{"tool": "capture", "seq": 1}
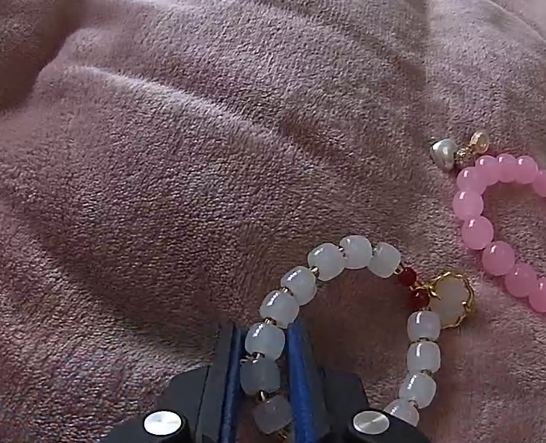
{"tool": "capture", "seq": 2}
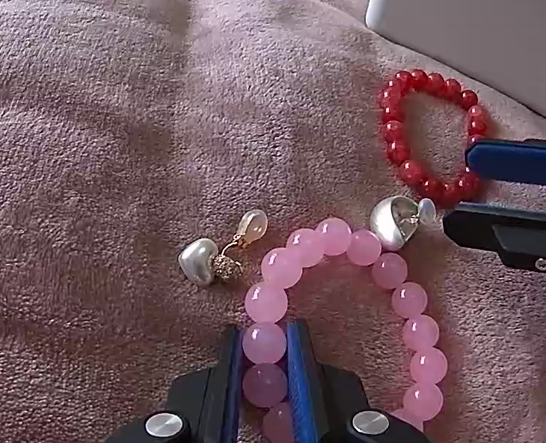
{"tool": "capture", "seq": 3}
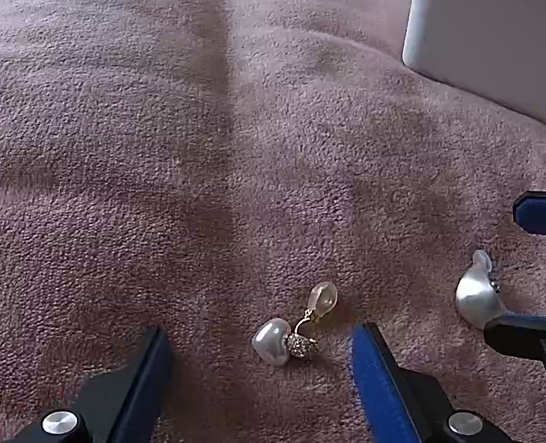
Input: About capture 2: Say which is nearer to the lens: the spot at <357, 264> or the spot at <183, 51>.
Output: The spot at <357, 264>
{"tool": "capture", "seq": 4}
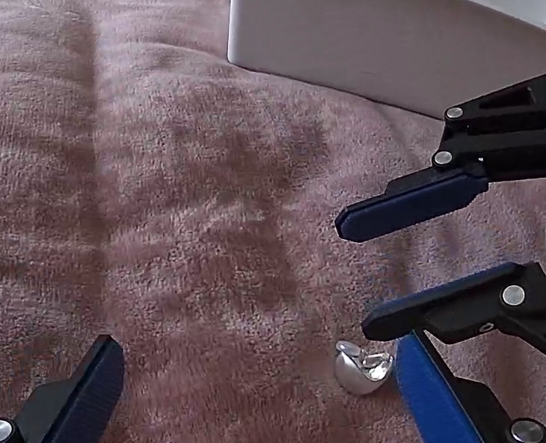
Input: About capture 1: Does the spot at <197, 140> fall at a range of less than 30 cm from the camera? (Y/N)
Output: Y
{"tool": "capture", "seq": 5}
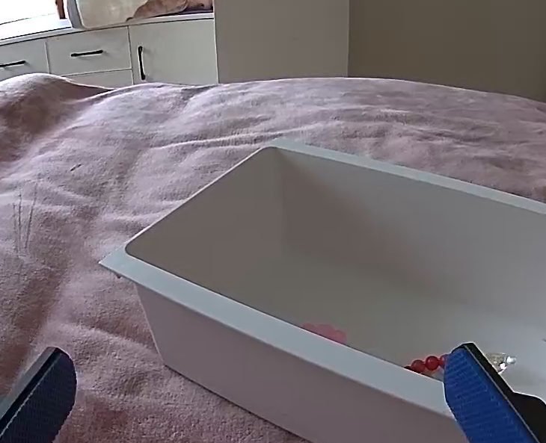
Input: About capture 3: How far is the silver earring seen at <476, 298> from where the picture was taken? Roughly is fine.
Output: 14 cm
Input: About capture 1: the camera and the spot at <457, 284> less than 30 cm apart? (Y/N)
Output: Y
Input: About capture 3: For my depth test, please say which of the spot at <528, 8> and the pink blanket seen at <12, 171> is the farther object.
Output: The spot at <528, 8>
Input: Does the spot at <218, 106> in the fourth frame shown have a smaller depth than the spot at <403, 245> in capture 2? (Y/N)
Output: N
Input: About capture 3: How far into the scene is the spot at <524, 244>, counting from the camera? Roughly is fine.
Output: 17 cm
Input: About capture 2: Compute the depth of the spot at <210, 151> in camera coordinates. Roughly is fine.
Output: 16 cm
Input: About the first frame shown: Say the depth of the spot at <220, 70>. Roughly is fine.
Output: 17 cm
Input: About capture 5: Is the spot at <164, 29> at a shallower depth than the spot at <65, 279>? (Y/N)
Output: N
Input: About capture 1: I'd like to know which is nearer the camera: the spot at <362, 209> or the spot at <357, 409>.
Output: The spot at <357, 409>
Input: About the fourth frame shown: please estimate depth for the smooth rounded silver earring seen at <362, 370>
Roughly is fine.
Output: 17 cm
